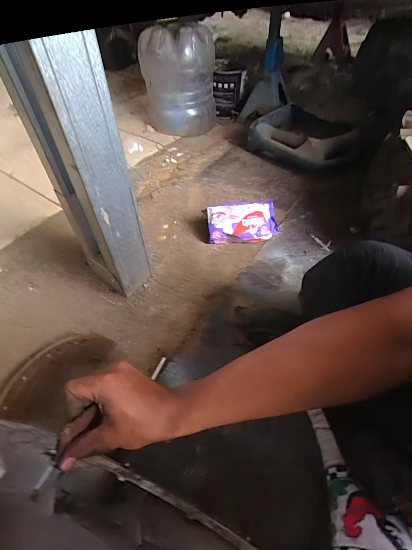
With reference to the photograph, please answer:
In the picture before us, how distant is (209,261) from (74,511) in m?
0.472

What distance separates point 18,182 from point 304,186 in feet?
2.650

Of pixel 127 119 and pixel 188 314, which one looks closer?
pixel 188 314

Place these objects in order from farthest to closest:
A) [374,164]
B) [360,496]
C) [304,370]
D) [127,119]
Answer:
[127,119] > [374,164] > [360,496] > [304,370]

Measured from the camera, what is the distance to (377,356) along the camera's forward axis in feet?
0.890

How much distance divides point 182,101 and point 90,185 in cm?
66.4

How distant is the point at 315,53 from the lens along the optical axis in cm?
118.8

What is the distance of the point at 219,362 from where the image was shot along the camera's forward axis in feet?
1.679

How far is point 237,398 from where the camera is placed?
0.999 feet

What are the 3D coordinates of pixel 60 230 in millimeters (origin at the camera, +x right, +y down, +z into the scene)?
(-346, -106, 685)

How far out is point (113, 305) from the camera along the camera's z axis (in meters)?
0.578

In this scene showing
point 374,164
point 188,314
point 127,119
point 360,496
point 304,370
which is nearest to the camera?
point 304,370

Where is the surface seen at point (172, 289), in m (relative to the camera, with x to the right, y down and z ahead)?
(-0.069, 0.030, 0.603)

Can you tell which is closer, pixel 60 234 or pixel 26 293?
pixel 26 293

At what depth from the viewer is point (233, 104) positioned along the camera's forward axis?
3.338 ft

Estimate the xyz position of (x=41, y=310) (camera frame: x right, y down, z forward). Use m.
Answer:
(-0.332, 0.071, 0.582)

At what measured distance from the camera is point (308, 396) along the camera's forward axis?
291mm

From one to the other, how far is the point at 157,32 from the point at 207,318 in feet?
2.559

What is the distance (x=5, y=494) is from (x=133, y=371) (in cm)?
15.5

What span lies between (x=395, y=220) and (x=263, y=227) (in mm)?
253

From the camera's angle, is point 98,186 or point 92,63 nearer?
point 92,63

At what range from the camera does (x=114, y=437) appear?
308 mm

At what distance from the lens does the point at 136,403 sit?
0.312 meters
